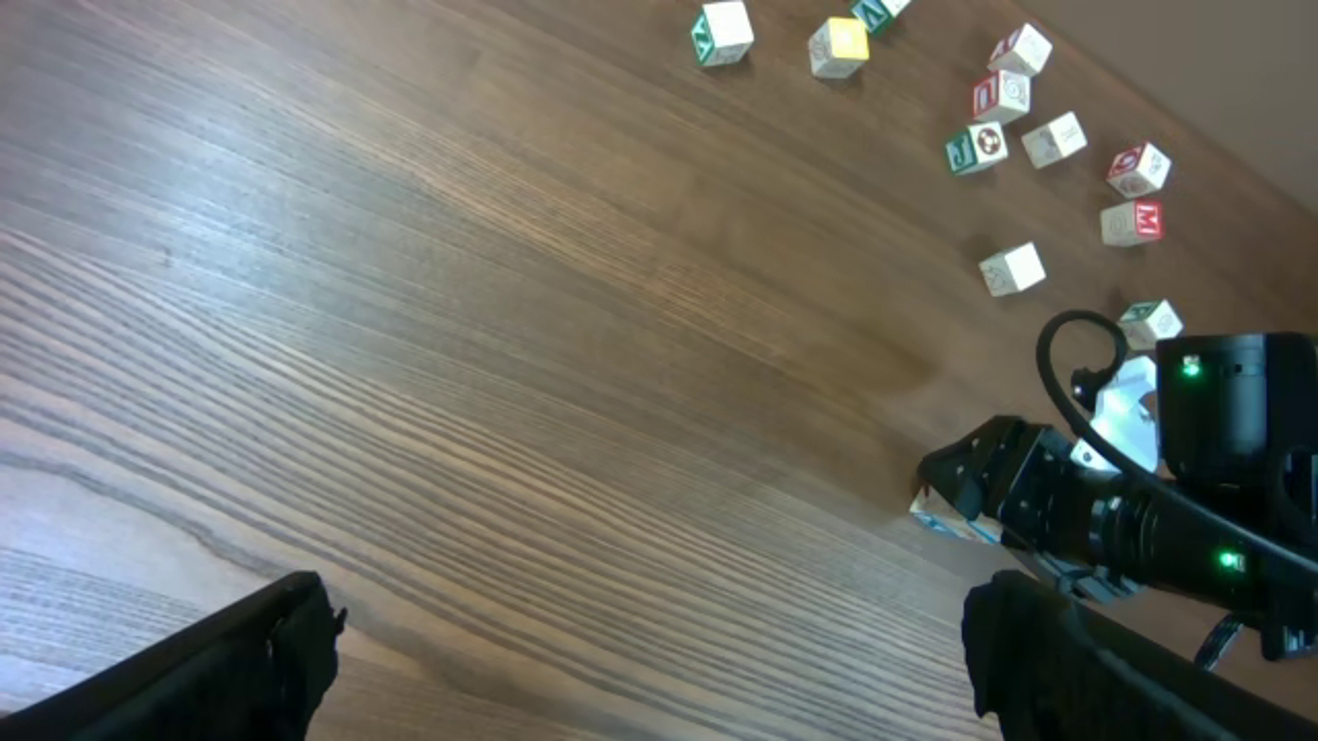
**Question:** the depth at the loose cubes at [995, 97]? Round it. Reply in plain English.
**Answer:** 20 in or so.

